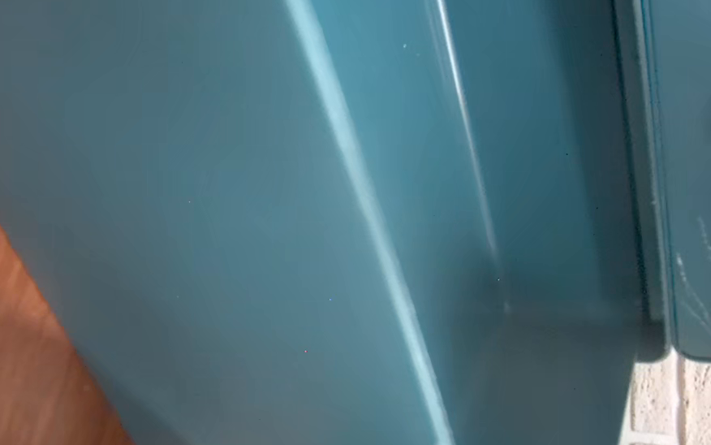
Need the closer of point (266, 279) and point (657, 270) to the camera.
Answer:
Point (266, 279).
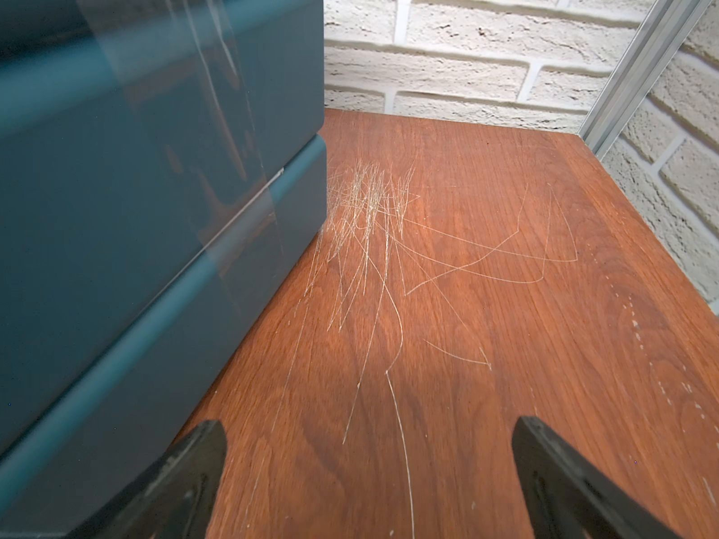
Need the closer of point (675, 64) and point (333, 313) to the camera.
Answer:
Point (333, 313).
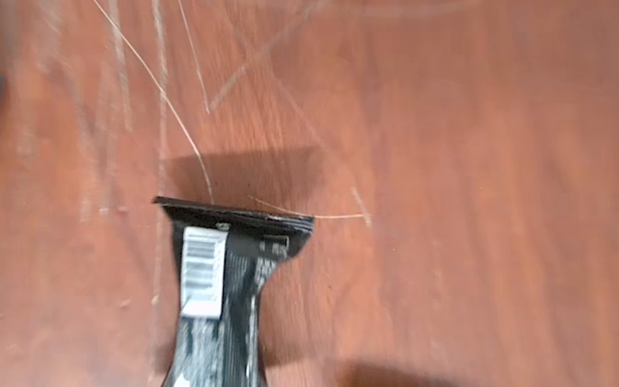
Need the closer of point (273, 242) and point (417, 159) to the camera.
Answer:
Point (273, 242).
